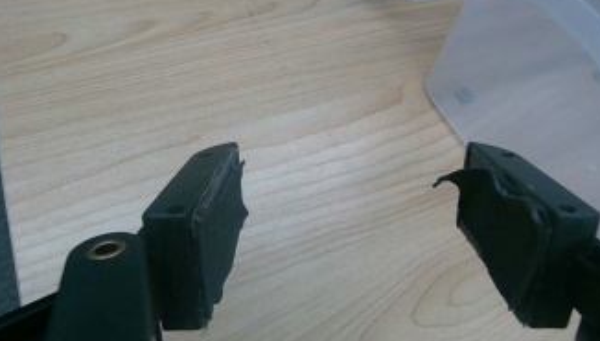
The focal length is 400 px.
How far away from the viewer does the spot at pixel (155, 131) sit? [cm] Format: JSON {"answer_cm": 21.3}
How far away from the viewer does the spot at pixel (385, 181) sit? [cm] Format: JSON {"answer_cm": 21.6}
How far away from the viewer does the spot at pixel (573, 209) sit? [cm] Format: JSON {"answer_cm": 7.4}
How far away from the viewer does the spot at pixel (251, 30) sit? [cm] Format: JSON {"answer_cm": 26.6}
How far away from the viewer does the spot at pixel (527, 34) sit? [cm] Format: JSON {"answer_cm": 18.1}
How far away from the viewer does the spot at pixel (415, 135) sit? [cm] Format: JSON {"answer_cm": 23.7}
